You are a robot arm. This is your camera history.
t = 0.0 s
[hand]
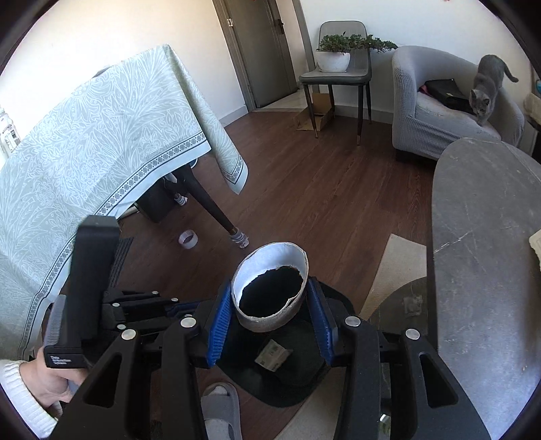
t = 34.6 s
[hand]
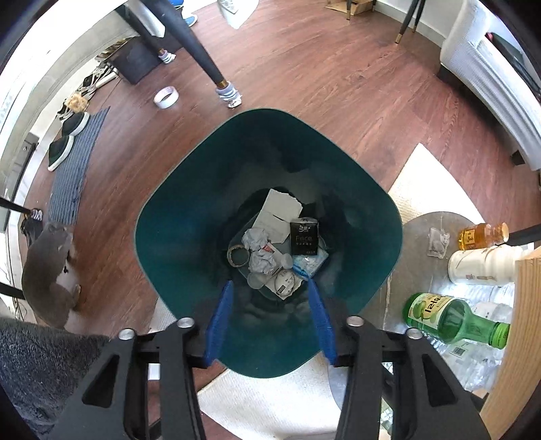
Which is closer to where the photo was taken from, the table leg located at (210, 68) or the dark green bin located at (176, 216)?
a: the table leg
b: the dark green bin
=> b
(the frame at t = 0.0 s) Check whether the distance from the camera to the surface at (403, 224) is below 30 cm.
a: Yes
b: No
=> b
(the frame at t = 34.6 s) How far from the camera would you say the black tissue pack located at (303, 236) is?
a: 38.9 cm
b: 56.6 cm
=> a
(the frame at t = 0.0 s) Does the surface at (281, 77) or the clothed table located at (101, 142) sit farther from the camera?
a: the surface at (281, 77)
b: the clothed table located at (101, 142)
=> a
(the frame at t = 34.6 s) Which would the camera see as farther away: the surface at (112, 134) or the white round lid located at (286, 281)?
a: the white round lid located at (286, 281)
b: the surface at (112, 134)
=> b
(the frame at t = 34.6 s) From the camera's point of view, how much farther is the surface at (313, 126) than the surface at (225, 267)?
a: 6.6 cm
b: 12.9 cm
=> a
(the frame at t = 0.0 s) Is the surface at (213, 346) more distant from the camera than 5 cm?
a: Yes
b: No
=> a
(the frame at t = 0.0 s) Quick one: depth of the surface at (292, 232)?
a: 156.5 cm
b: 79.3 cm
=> b
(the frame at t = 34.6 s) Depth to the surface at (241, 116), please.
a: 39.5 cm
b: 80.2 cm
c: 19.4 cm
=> c
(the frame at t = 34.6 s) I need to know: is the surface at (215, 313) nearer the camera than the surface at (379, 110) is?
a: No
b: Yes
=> b
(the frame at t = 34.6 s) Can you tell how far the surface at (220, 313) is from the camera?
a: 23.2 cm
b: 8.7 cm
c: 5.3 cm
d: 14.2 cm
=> b
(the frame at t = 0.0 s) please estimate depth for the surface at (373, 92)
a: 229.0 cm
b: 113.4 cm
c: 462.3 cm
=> b
